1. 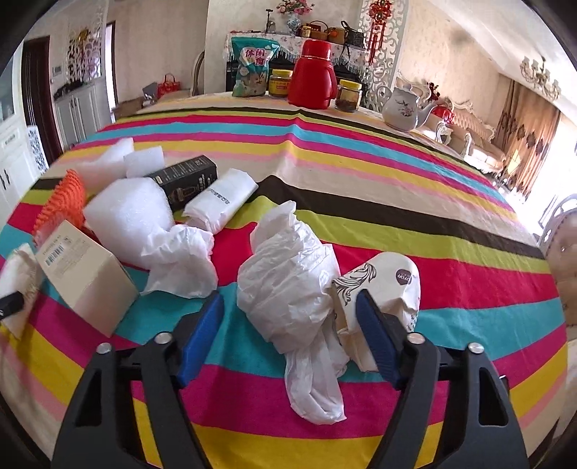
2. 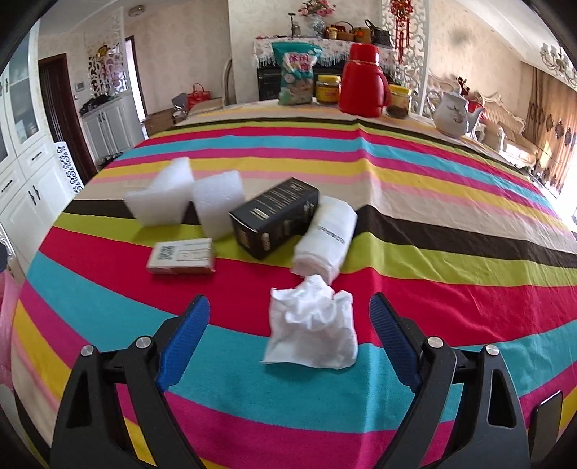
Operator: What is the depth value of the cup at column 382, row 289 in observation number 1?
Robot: Depth: 12.1 centimeters.
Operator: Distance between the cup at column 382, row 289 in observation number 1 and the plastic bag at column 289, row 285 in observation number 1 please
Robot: My estimate is 5.6 centimeters.
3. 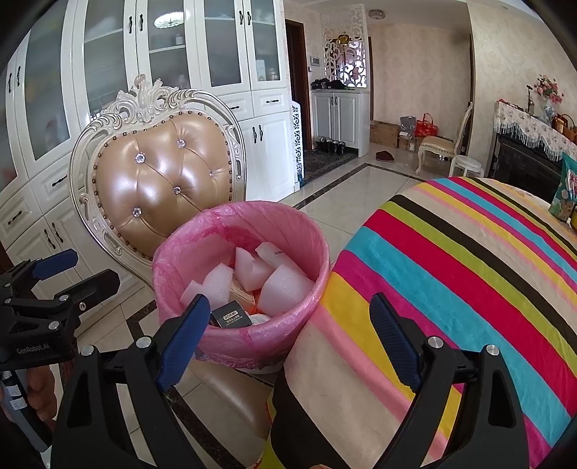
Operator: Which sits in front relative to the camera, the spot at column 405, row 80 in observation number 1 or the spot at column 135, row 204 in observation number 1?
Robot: The spot at column 135, row 204 in observation number 1 is in front.
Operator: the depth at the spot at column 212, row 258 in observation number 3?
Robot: 38.5 centimeters, roughly.
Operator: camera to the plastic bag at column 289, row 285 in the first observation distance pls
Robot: Looks like 11.8 centimeters.
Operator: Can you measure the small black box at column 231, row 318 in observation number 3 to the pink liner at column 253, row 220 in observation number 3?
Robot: About 18.4 centimeters, straight-line.
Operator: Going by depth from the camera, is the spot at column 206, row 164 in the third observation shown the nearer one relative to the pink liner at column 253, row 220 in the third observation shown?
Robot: No
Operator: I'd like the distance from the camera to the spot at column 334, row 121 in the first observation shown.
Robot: 52.0 centimeters or so.
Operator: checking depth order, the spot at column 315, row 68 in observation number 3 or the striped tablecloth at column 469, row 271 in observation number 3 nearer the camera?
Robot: The striped tablecloth at column 469, row 271 in observation number 3, it seems.
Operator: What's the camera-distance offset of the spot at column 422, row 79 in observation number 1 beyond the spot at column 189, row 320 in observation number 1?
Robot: Around 228.0 centimeters, I think.
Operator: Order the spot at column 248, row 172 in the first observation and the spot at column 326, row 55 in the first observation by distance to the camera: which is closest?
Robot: The spot at column 248, row 172 in the first observation, by the look of it.
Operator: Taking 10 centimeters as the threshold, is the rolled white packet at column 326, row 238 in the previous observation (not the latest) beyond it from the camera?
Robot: Yes
